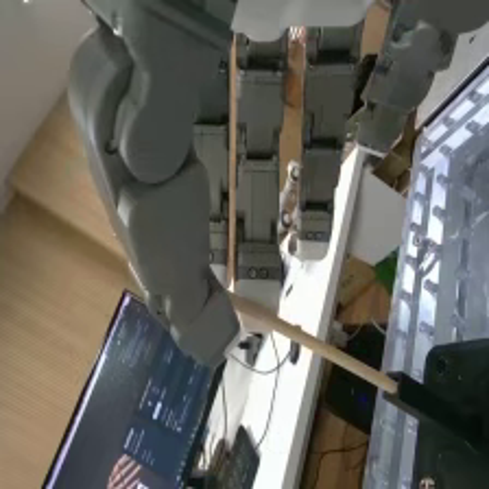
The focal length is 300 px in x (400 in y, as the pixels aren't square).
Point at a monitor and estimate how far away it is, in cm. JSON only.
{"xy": [140, 415], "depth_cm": 77.8}
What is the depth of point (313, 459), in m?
1.641
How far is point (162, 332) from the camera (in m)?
0.826
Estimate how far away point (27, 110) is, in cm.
230.7
